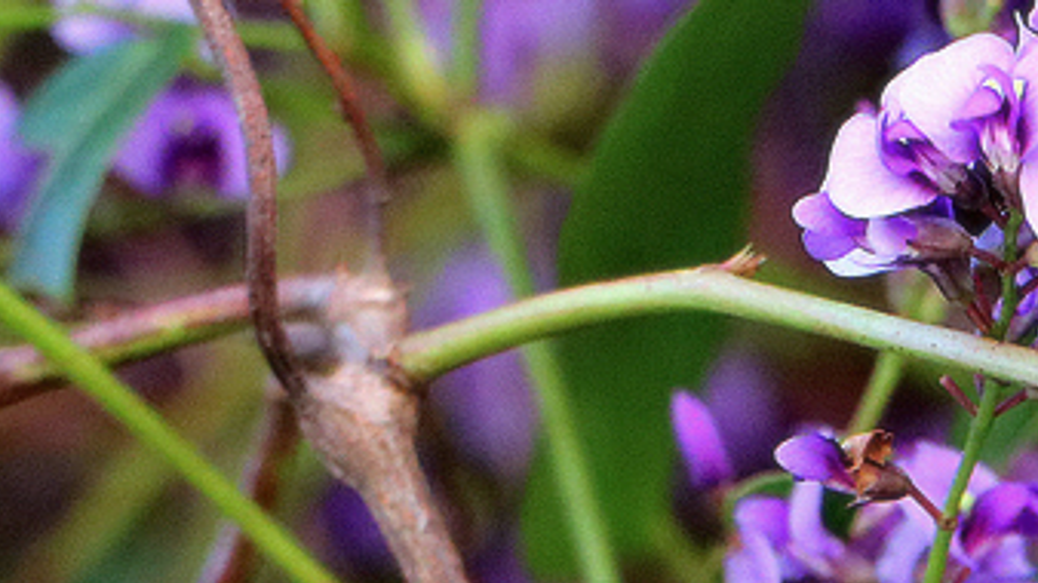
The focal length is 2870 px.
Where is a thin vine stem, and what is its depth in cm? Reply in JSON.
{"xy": [142, 431], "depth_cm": 17.7}
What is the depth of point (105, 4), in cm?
20.7
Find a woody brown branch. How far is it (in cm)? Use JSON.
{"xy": [428, 550], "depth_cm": 17.1}
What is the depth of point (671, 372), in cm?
22.0
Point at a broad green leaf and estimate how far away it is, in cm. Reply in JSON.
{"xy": [84, 145], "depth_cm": 19.3}
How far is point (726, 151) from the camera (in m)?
0.21
